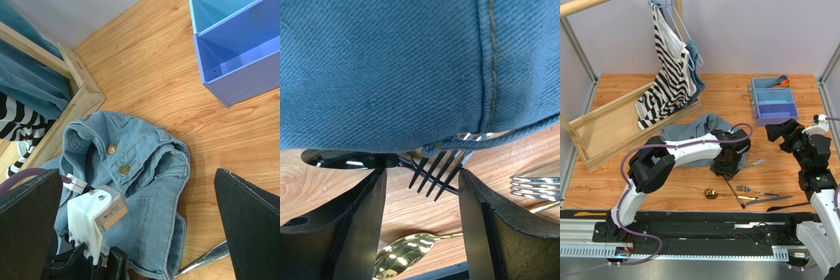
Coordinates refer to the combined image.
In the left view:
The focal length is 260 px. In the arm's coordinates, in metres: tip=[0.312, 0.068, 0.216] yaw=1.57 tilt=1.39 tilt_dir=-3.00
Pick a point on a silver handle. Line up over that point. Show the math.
Silver handle: pixel (205, 256)
Going straight down, the gripper lands at: (251, 224)
Gap right in the image ≈ -0.060 m
Gap up in the image ≈ -0.031 m
Image right, in the arm's axes = (cos(yaw), sin(yaw)) = (cos(1.57), sin(1.57)) = (0.001, 1.000)
Image up, in the arm's axes = (-sin(yaw), cos(yaw)) = (-1.000, 0.001)
Move = gap right × image right + gap up × image up = -0.060 × (0.001, 1.000) + (-0.031) × (-1.000, 0.001) = (0.031, -0.060) m
New position = tip + move = (0.312, 0.068) + (0.031, -0.060) = (0.343, 0.008) m
Length of the move = √(0.031² + (-0.060)²) = 0.068 m
Already lined up (within 0.02 m)? 0.068 ≥ 0.02, so no
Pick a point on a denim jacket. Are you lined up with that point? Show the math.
Denim jacket: pixel (141, 177)
Going straight down, the gripper lands at: (251, 224)
Gap right in the image ≈ -0.140 m
Gap up in the image ≈ 0.081 m
Image right, in the arm's axes = (cos(yaw), sin(yaw)) = (cos(1.57), sin(1.57)) = (0.001, 1.000)
Image up, in the arm's axes = (-sin(yaw), cos(yaw)) = (-1.000, 0.001)
Move = gap right × image right + gap up × image up = -0.140 × (0.001, 1.000) + 0.081 × (-1.000, 0.001) = (-0.081, -0.140) m
New position = tip + move = (0.312, 0.068) + (-0.081, -0.140) = (0.231, -0.072) m
Length of the move = √((-0.081)² + (-0.140)²) = 0.162 m
Lined up (within 0.02 m)? 0.162 ≥ 0.02, so no
